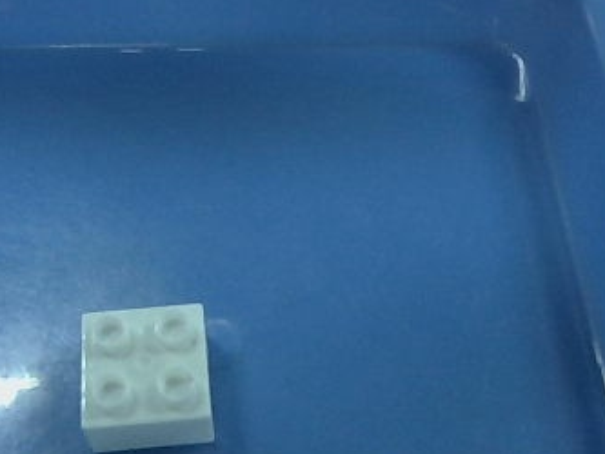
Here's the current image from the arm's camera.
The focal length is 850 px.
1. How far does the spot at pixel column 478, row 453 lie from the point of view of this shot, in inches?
~8.7 in
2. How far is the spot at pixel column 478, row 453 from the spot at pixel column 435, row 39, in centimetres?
~14.9 cm
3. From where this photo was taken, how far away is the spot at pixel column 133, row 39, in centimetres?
~29.5 cm
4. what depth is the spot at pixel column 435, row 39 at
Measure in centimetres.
~30.3 cm
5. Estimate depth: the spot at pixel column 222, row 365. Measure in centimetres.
~23.2 cm
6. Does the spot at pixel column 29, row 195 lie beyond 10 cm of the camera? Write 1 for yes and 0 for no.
1
